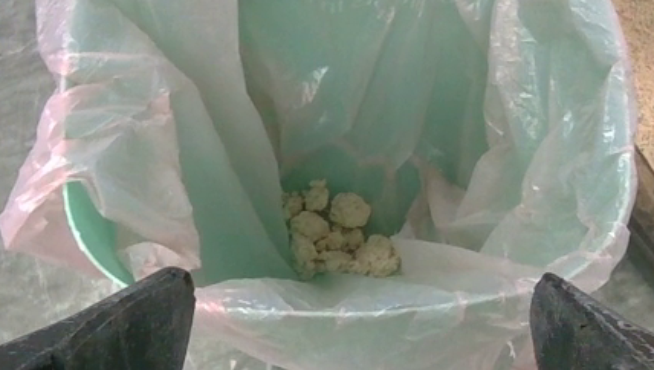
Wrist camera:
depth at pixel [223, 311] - 21.7 cm.
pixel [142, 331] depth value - 12.2 cm.
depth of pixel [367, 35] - 37.5 cm.
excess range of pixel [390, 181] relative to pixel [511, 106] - 14.4 cm.
